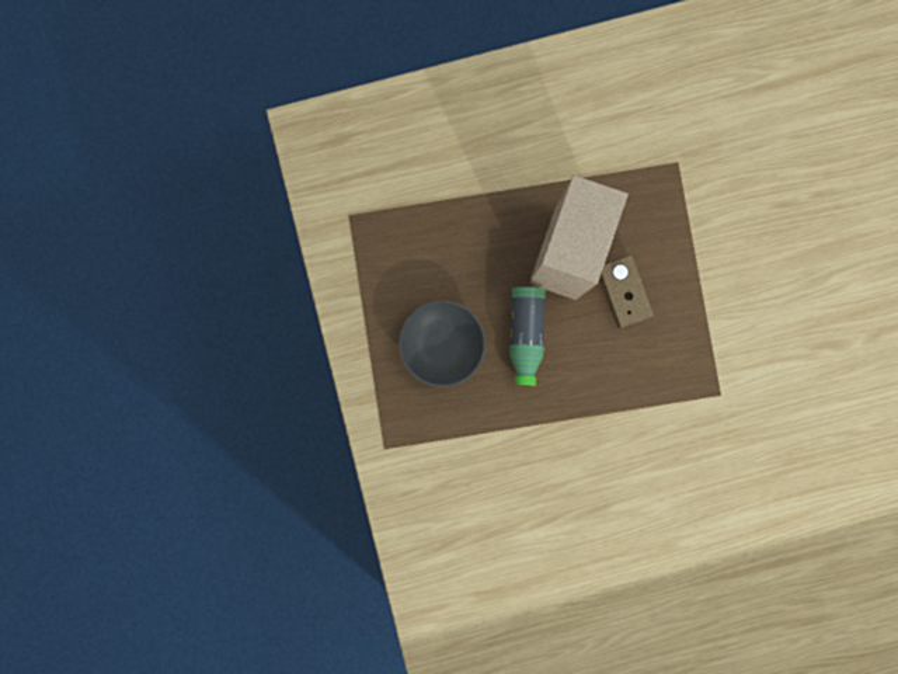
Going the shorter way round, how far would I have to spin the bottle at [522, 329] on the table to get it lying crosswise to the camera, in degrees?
approximately 88 deg
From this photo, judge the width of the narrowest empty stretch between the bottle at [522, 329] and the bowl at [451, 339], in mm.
approximately 39 millimetres
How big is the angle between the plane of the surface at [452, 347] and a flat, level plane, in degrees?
approximately 0 deg
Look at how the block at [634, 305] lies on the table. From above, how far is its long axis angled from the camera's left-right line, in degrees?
approximately 71 deg
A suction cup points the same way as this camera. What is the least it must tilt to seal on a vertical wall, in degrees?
approximately 86 deg
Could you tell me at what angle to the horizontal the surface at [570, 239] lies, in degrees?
approximately 0 deg
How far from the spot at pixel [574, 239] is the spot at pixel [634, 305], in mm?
approximately 216 millimetres
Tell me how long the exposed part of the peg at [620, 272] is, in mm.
approximately 6 millimetres
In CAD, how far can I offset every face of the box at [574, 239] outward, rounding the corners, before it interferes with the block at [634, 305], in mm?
approximately 16 millimetres
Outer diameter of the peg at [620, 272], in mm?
approximately 20 millimetres
